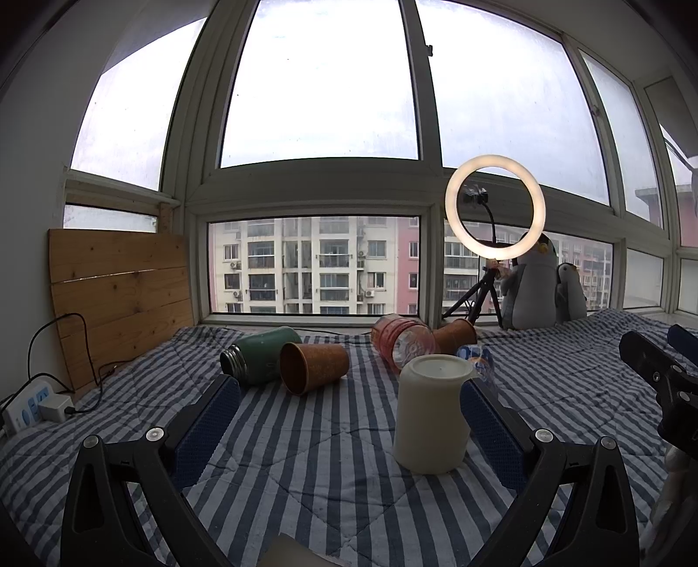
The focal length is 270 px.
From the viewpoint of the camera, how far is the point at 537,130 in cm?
66.4

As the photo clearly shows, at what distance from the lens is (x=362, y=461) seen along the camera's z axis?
0.221 m

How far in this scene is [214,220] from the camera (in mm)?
710

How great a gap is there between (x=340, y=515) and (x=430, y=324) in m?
0.617

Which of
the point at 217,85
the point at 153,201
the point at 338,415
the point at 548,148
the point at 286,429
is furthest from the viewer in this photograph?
the point at 548,148

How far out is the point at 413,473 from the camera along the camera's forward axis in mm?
201

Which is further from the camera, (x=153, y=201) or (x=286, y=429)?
(x=153, y=201)

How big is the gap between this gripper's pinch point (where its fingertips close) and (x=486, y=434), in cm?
7.2

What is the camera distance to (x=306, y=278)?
30.25 inches

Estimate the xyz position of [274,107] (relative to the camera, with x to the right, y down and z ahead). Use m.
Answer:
(-0.232, -0.579, 0.644)

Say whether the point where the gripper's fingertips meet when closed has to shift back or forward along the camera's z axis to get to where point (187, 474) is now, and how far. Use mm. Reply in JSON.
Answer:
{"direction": "back", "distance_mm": 71}

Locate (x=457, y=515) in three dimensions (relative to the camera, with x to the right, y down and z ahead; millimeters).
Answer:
(81, 166, 142)

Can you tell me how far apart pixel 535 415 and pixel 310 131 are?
0.822 meters

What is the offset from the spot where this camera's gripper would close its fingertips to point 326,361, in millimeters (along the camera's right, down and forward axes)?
(-33, 53, 232)

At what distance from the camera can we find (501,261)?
0.597 meters

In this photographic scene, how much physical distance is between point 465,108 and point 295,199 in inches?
24.98

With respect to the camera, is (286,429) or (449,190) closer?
(286,429)

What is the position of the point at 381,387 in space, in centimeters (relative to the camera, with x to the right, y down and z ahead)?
(4.4, 13.0, 37.2)

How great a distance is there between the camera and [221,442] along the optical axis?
228 millimetres

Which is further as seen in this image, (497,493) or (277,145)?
(277,145)

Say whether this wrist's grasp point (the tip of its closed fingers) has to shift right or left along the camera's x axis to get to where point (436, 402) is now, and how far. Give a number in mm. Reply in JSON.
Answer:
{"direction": "right", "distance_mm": 67}

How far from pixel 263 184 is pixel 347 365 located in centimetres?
54.0

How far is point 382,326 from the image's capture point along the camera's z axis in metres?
0.468

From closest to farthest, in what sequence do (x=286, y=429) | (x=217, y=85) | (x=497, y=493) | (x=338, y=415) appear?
1. (x=497, y=493)
2. (x=286, y=429)
3. (x=338, y=415)
4. (x=217, y=85)

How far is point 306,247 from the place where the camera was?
75.1 cm

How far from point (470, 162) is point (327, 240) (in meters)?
0.438

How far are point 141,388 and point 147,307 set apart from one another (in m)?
0.273
